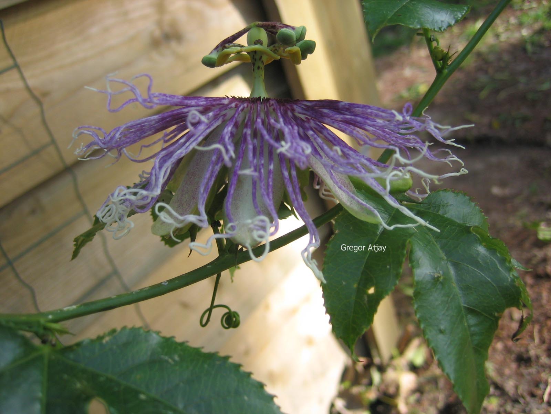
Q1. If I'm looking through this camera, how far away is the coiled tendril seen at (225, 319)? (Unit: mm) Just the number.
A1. 152

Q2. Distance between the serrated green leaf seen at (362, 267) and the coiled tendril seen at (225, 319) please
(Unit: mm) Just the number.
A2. 38

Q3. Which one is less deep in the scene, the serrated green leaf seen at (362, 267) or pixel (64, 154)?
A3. serrated green leaf seen at (362, 267)

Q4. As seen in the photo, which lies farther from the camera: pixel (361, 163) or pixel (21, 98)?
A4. pixel (21, 98)

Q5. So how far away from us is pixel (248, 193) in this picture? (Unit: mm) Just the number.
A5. 124

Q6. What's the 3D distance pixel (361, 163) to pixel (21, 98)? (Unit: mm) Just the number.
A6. 88

